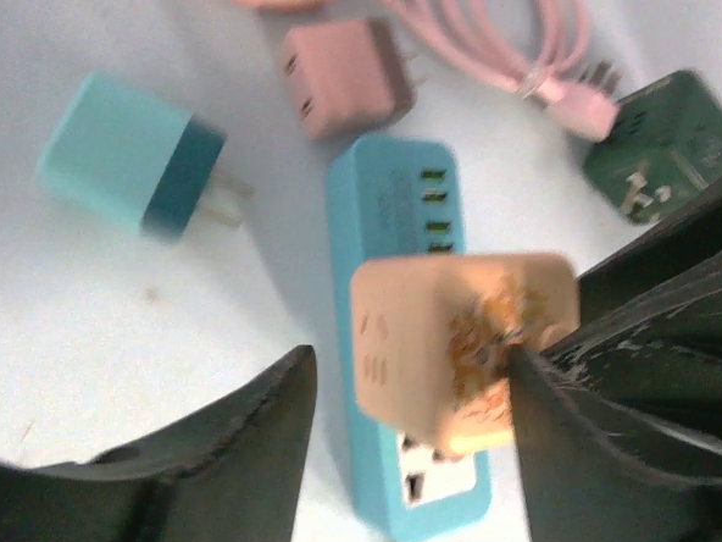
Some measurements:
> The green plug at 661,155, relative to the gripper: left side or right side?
right
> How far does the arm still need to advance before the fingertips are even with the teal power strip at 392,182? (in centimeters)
8.6
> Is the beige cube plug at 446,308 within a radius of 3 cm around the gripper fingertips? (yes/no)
yes
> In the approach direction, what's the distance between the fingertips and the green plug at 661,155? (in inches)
5.5
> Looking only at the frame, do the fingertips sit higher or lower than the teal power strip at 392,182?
lower
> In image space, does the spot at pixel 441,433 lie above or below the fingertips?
below
